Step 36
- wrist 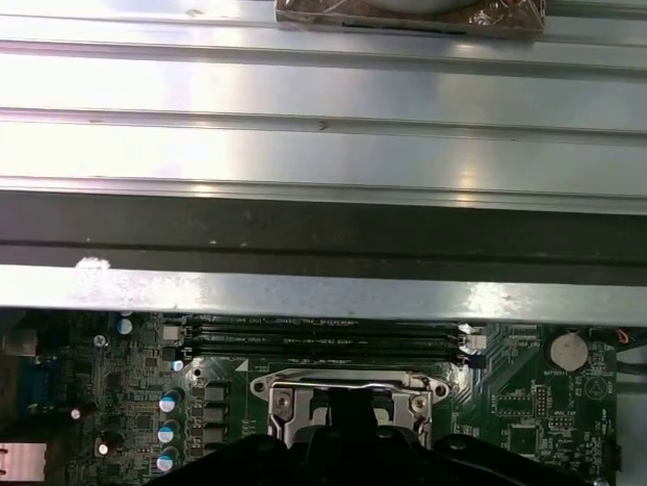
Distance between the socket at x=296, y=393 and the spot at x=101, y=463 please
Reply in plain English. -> Straight-line distance, the socket at x=296, y=393 to the spot at x=101, y=463: 106 mm.
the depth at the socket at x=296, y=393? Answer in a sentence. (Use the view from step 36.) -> The z-distance from the camera to the socket at x=296, y=393 is 206 mm.
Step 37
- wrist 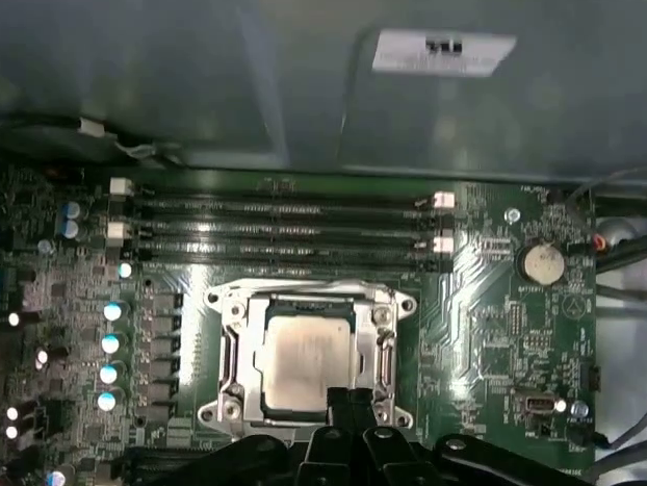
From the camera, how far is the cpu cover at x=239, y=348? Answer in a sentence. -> In camera coordinates, the cpu cover at x=239, y=348 has a depth of 192 mm.
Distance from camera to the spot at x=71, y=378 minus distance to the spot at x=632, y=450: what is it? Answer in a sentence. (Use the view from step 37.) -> The difference in camera distance, the spot at x=71, y=378 minus the spot at x=632, y=450, is 26 mm.
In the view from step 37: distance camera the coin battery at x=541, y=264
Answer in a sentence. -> The z-distance from the camera to the coin battery at x=541, y=264 is 199 mm.
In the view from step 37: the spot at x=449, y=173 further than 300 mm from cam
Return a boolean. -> False
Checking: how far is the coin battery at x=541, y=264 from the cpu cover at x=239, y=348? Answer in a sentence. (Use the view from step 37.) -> A string stretched from the coin battery at x=541, y=264 to the cpu cover at x=239, y=348 would measure 150 mm.
